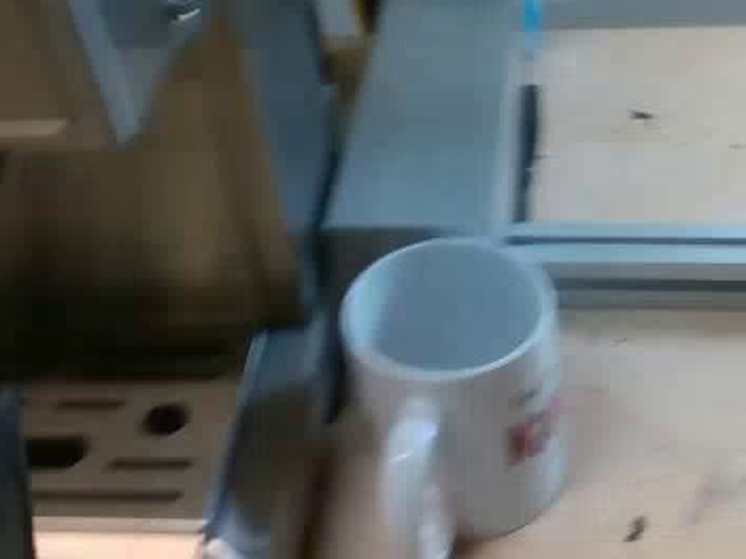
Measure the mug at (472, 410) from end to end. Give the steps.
Physical size ≈ 11.8 cm
Edges: (430, 240), (503, 532)
Size in pixels = √((503 − 430)² + (532 − 240)²) = 301 px
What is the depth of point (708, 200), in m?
0.666
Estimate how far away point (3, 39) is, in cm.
35.3
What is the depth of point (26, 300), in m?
0.571
